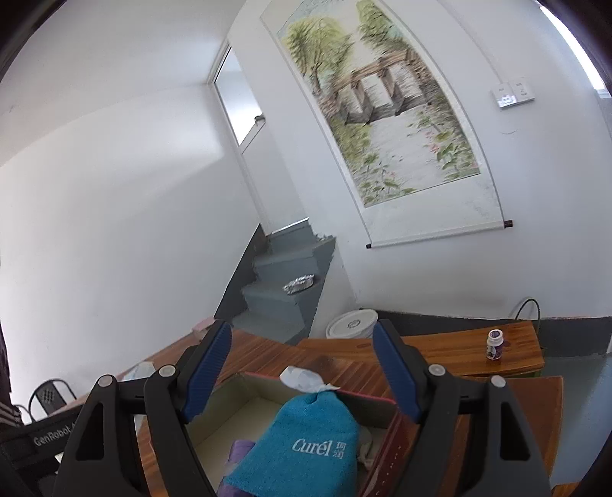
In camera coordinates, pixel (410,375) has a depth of 71 mm.
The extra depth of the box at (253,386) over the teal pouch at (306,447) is 158 mm.
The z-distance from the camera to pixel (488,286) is 810 mm.
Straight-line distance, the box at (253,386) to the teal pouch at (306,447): 178 mm.
